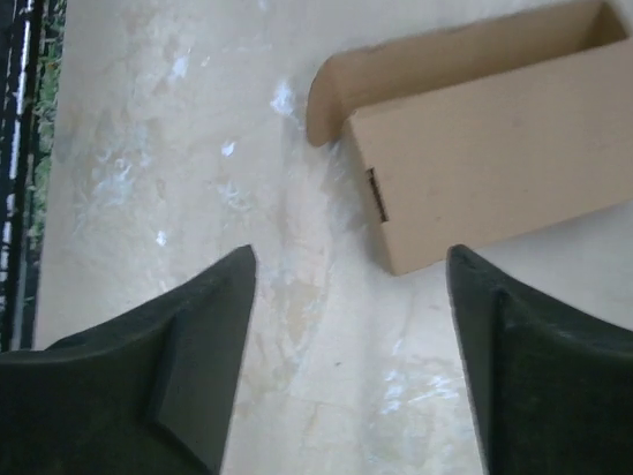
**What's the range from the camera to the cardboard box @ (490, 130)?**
24.9 centimeters.

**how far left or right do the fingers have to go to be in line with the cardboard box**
Right 7.8 centimeters.

